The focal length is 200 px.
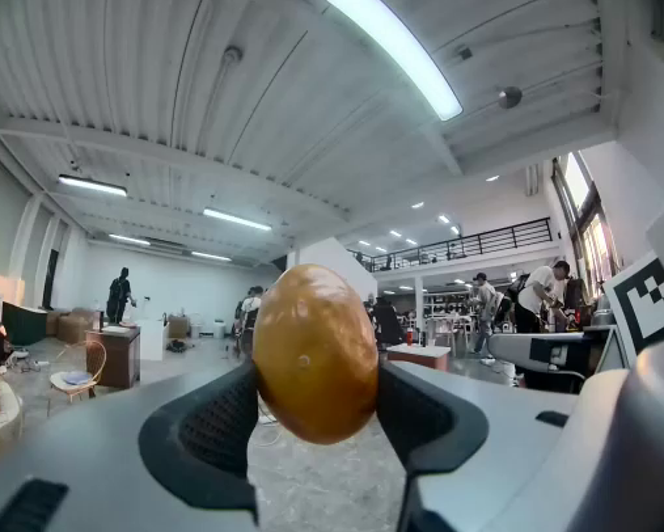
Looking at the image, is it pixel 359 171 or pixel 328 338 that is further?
pixel 359 171

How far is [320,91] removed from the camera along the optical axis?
53.65 inches

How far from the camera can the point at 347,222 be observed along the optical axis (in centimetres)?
365.1

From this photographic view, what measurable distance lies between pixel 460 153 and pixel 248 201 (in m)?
3.247

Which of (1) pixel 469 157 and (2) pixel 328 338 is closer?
(2) pixel 328 338

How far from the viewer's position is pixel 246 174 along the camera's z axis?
2.425m

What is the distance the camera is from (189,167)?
193.2 centimetres

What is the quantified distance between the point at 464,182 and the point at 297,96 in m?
2.164

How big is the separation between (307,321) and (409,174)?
295.7 centimetres

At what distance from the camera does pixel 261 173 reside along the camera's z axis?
2.482 meters

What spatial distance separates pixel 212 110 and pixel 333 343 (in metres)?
2.321

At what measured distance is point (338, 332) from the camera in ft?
0.263

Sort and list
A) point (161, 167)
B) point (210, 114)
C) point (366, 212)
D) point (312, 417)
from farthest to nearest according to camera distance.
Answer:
point (366, 212), point (161, 167), point (210, 114), point (312, 417)

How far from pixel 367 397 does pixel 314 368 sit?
30 mm

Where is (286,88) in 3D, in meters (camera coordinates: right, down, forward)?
(-0.361, -1.502, 1.315)

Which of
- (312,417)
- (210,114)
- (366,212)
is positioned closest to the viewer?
(312,417)

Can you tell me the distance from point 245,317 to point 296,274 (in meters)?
3.904

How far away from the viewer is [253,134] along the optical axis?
70.81 inches

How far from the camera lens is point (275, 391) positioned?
0.260ft

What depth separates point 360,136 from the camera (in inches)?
74.94

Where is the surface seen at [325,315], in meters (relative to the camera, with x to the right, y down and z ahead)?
(-0.003, 0.021, 0.083)

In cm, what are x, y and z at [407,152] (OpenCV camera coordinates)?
(90.9, -133.0, 210.1)

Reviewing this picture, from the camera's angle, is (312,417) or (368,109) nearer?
(312,417)
